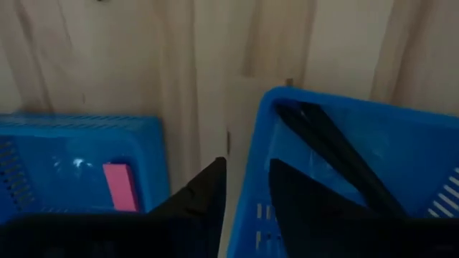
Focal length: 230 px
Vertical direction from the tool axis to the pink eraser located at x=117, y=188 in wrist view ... Down
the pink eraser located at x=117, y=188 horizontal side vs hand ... Left
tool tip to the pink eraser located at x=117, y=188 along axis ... 2.5 inches
